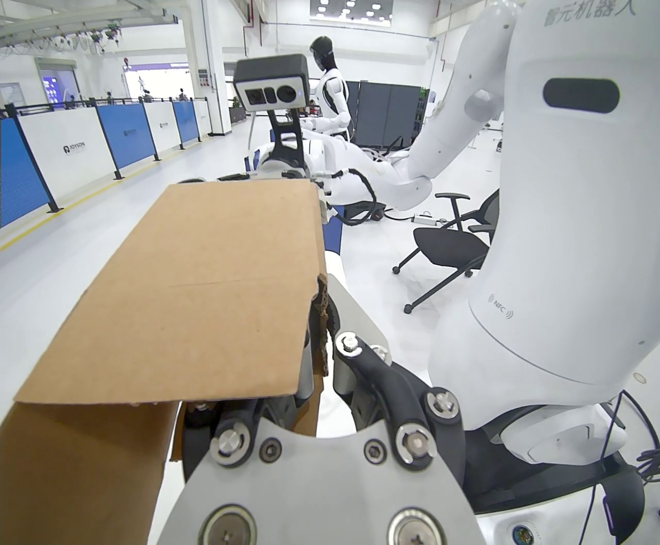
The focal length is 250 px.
(1) Check whether the distance from the camera to the spot at pixel (487, 176) is below 6 meters.
1: No
2: Yes
Solution: 2
(2) what is distance of the spot at pixel (81, 38) to the camera
1: 8.0 meters
2: 4.0 meters
Solution: 2
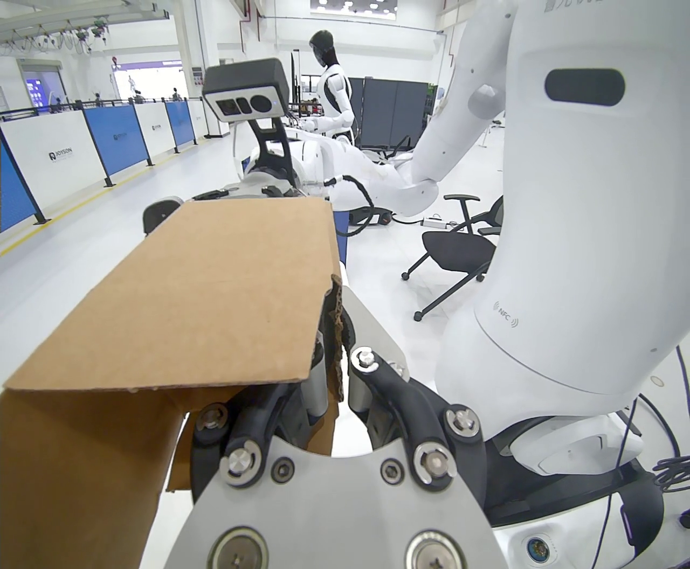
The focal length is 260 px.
(3) Check whether the distance from the camera to the spot at pixel (520, 97) is below 0.55 meters.
1: Yes
2: No
Solution: 1
(4) what is distance of the spot at pixel (381, 279) to the camera
1: 1.9 meters
2: 3.9 meters
3: 1.0 meters
Solution: 1
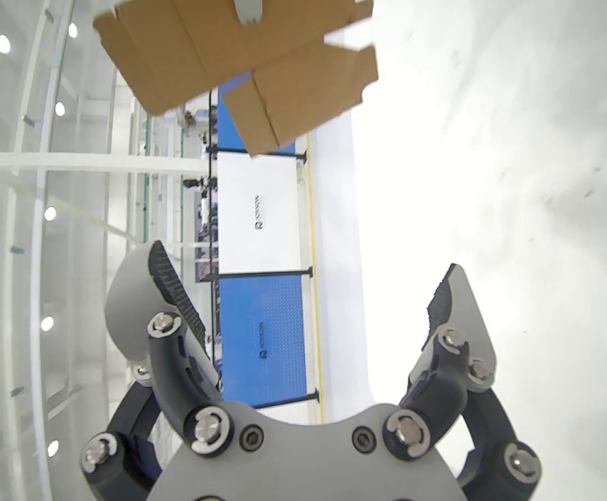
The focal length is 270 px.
(5) Check whether the distance from the camera to the spot at pixel (359, 261) is below 4 meters.
1: No
2: Yes
Solution: 2
(6) what is distance of the spot at pixel (380, 372) to the camera
1: 0.3 meters
2: 0.5 meters
Solution: 2
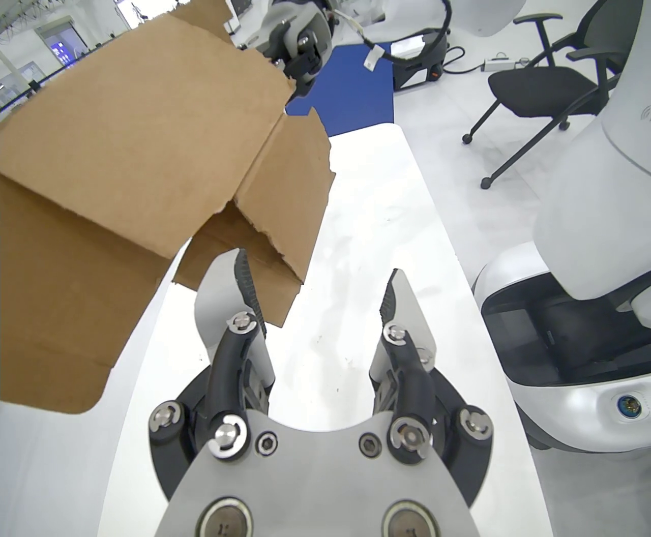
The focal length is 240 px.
(7) Check whether the distance from the camera to the spot at pixel (215, 66) is below 0.091 meters.
1: No
2: Yes
Solution: 1
(8) what is distance of the spot at pixel (442, 267) to the camera
1: 0.4 meters
2: 2.7 meters
3: 0.7 meters
4: 1.4 meters
Solution: 1
